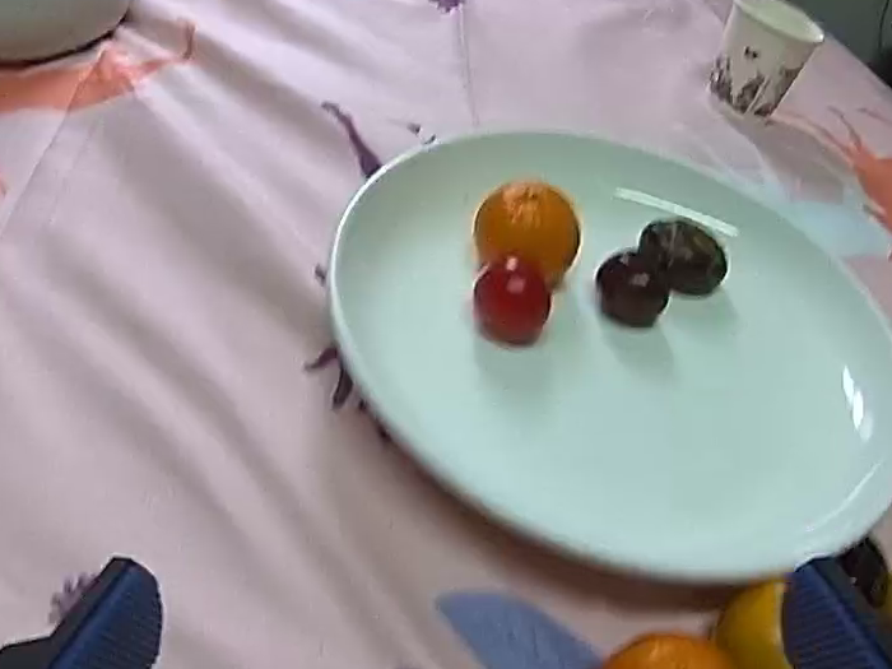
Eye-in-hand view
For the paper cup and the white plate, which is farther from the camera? paper cup
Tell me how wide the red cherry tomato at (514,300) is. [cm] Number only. 3.1
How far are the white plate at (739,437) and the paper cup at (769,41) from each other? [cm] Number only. 31.6
